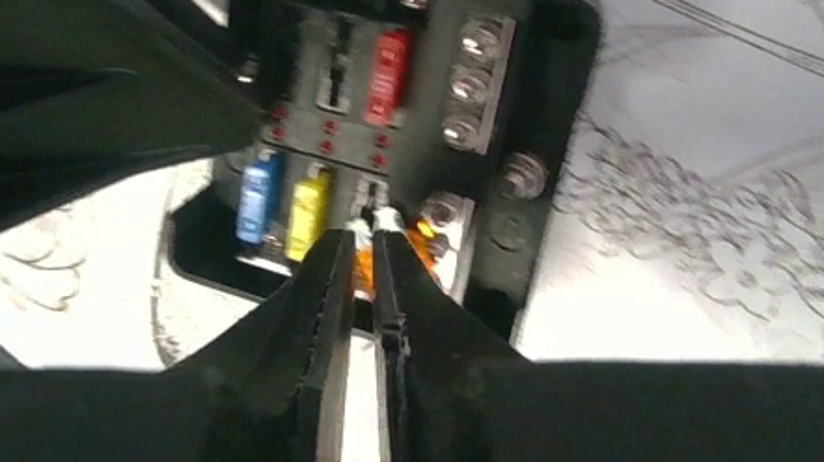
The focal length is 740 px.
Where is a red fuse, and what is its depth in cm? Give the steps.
Position in the image: (386, 90)
Edges: (378, 126), (397, 31)
Span in the image = √((397 − 378)² + (126 − 31)²) = 97 px
Real span ≈ 2.1 cm
Distance = focal length × real span ÷ span in the image = 740 × 2.1 ÷ 97 = 16.0 cm
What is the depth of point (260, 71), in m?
0.168
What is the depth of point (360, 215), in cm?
17.0
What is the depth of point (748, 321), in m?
0.177
